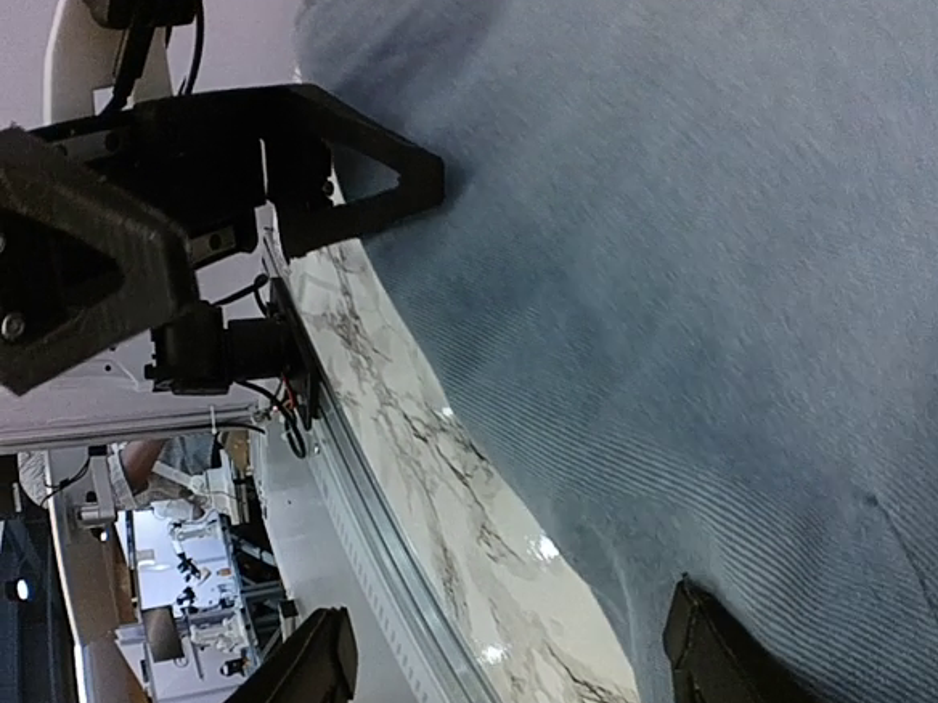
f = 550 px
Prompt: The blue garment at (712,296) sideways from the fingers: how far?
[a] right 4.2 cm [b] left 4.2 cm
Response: [a] right 4.2 cm

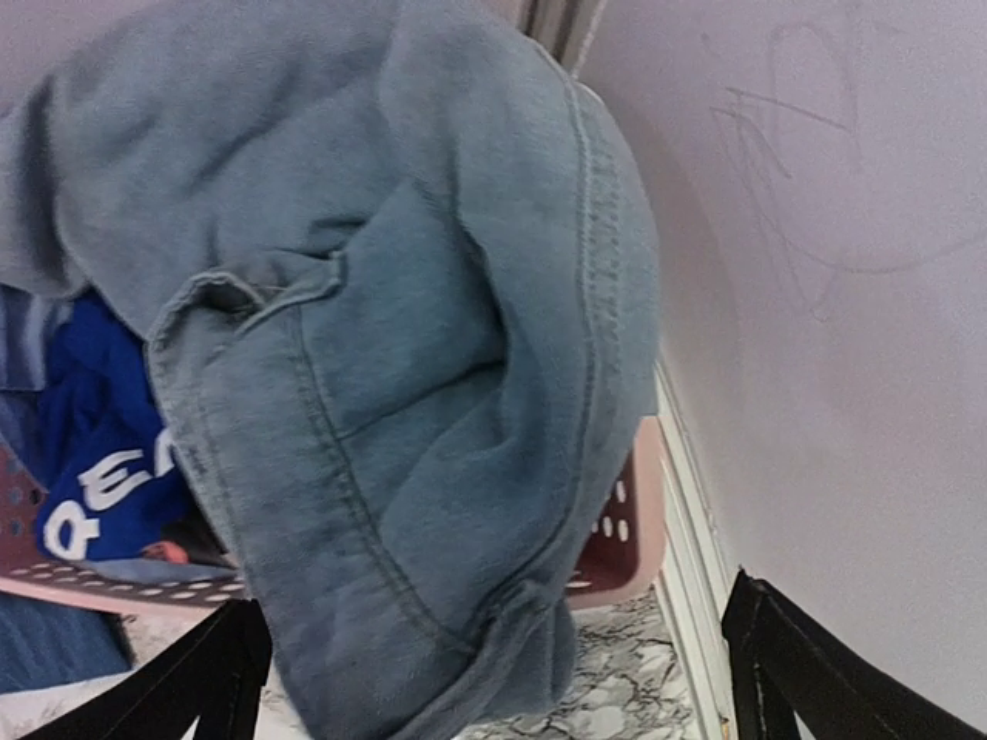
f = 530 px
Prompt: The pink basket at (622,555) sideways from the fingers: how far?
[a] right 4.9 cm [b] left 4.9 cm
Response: [a] right 4.9 cm

